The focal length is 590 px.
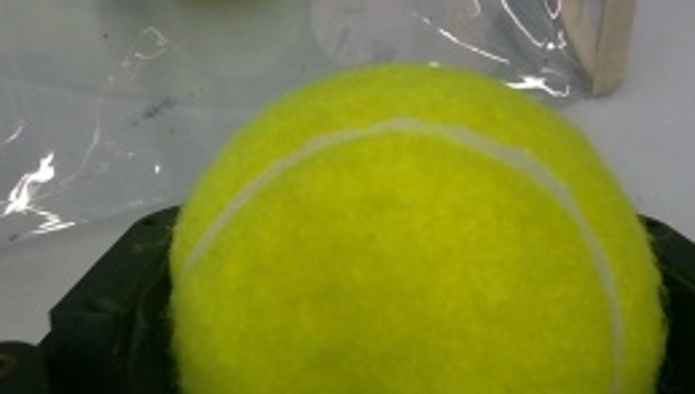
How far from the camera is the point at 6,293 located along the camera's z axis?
0.613 ft

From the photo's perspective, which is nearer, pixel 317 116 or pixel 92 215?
pixel 317 116

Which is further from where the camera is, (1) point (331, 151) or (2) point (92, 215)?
(2) point (92, 215)

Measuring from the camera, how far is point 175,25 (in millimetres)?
216

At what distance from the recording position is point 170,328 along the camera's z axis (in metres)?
0.08

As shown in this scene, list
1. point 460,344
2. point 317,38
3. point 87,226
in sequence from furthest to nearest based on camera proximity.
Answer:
point 317,38 > point 87,226 > point 460,344

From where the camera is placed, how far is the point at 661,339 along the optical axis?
2.89 inches

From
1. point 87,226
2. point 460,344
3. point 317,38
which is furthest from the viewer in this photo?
point 317,38

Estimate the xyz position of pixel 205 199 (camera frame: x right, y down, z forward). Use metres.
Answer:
(-0.018, 0.000, 0.076)

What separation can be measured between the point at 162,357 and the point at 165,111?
0.478ft

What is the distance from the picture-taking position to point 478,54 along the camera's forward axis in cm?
21.5

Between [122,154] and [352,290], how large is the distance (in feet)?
0.53

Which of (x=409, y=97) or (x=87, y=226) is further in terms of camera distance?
(x=87, y=226)

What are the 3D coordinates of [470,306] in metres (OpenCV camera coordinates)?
(0.013, 0.012, 0.062)

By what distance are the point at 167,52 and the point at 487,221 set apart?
0.585 feet

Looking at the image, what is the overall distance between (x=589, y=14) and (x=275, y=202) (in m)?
0.17

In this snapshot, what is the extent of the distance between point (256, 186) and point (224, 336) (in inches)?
0.72

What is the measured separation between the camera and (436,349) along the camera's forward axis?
0.06 metres

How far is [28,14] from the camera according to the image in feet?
0.71

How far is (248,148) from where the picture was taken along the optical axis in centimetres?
7.4

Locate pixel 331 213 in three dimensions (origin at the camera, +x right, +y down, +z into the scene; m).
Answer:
(-0.002, 0.002, 0.066)

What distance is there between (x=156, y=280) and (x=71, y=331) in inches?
0.49

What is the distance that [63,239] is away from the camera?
0.631 ft
